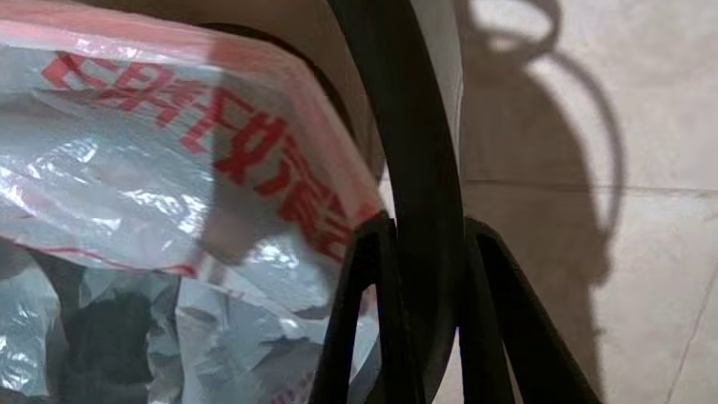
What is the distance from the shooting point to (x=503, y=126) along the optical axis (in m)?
0.470

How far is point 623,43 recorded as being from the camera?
0.437 m

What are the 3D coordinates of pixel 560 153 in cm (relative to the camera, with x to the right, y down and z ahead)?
(15.6, -3.7, 47.8)

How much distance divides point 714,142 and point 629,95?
0.266 ft

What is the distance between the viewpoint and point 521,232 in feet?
1.679

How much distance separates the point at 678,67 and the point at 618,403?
1.118ft

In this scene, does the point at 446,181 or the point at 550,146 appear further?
the point at 550,146

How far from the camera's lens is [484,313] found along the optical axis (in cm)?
10.1

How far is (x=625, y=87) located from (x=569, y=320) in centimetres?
21.8

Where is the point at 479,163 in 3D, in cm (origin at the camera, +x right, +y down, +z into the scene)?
(9.5, -2.9, 48.7)

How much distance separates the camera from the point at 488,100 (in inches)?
18.17

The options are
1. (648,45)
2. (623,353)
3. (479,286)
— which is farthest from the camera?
(623,353)

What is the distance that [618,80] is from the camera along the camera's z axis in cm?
44.9

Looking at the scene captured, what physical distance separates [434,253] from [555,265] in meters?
0.445

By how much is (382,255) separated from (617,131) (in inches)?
15.91

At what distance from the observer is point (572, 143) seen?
0.473m

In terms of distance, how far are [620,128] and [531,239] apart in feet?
0.371

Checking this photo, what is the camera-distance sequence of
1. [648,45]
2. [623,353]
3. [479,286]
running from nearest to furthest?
[479,286]
[648,45]
[623,353]

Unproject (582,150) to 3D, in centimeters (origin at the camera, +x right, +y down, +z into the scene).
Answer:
(17.2, -3.9, 47.5)

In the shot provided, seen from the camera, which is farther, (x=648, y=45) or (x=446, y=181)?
(x=648, y=45)

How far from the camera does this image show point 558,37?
43.8cm

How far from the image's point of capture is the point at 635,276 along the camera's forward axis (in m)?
0.526

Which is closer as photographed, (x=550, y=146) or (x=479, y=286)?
(x=479, y=286)
